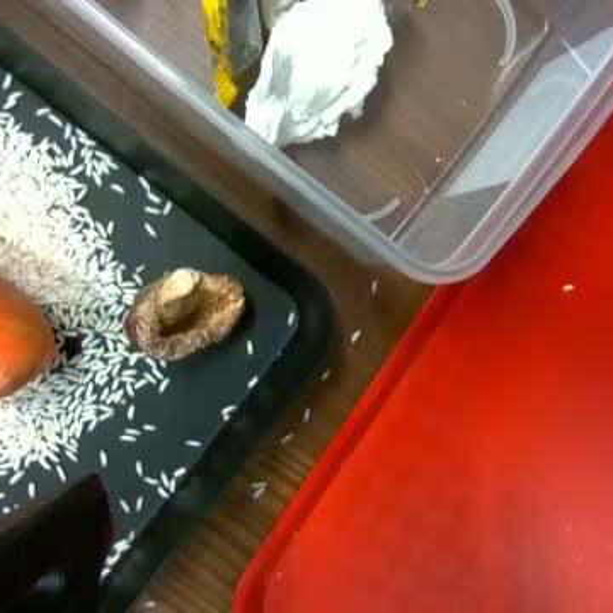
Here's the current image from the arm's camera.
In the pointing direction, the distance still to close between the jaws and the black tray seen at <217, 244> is 0.159 metres.
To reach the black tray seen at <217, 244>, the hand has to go left.
